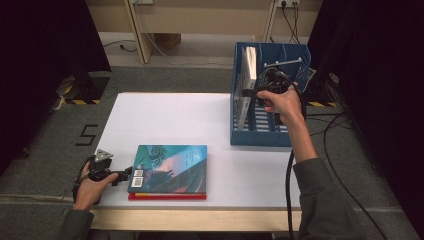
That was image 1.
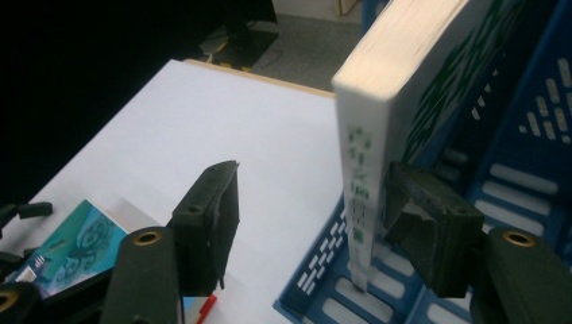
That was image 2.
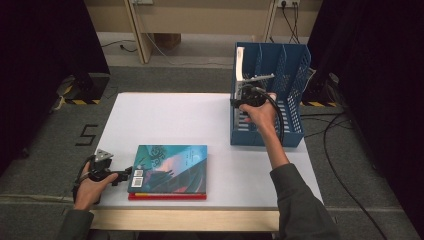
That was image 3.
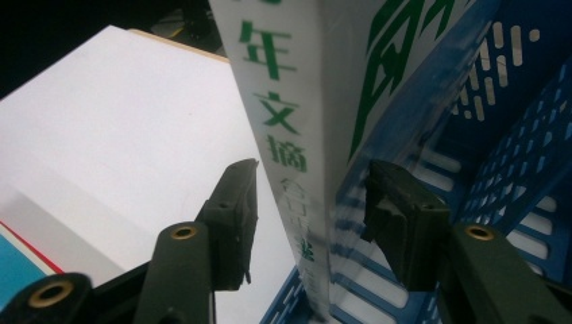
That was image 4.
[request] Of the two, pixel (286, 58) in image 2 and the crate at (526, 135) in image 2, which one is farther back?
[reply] pixel (286, 58) in image 2
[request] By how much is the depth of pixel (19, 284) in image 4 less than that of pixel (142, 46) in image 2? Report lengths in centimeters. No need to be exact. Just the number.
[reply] 118
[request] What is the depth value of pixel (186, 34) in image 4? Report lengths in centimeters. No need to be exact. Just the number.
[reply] 162
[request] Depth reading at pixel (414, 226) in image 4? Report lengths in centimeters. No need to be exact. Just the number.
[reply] 7
